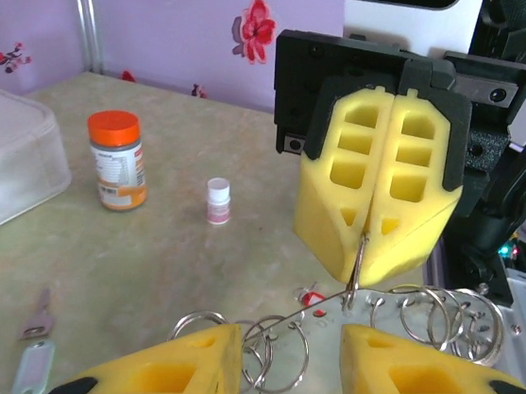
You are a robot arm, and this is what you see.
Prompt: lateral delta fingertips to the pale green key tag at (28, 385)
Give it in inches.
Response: 7.7 in to the left

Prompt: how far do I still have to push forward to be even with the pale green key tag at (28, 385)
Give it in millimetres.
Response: 100 mm

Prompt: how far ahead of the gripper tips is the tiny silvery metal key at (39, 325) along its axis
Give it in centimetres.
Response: 14.9 cm

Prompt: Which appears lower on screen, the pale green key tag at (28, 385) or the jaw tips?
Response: the pale green key tag at (28, 385)

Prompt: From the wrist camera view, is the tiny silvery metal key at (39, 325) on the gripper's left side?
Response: yes

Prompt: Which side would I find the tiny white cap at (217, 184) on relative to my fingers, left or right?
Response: left

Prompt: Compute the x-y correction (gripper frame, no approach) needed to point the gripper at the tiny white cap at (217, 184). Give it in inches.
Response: 3.4 in to the left / 4.7 in down

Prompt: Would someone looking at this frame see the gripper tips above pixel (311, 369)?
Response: yes

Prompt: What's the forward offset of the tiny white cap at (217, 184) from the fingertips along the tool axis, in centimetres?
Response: 31.6 cm

